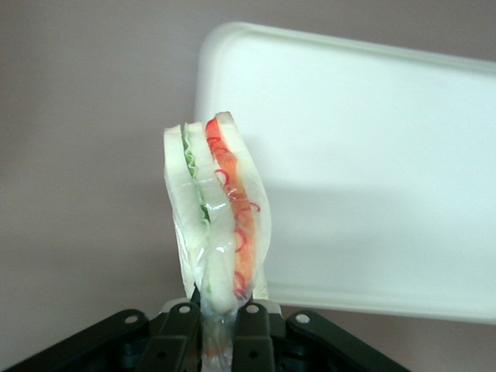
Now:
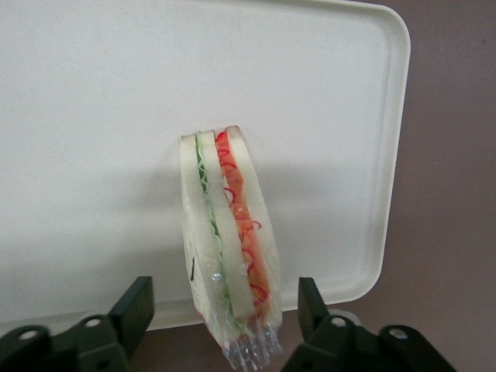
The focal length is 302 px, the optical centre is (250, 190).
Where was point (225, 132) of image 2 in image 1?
moved
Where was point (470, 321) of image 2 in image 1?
out of view
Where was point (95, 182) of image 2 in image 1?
[313, 186]
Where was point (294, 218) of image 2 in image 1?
[450, 236]
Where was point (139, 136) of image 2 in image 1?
[350, 157]
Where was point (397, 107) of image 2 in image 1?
out of view
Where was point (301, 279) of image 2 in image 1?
on the gripper
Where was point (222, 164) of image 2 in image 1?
moved
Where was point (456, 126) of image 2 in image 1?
out of view
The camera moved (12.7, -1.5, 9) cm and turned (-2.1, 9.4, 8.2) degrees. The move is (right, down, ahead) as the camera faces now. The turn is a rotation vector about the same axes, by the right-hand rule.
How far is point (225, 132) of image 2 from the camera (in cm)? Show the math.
In image 1: it moved, so can't triangulate
Depth ≈ 22.7 cm
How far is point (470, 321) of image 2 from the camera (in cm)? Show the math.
In image 1: out of view, so can't triangulate
Depth ≈ 36.0 cm
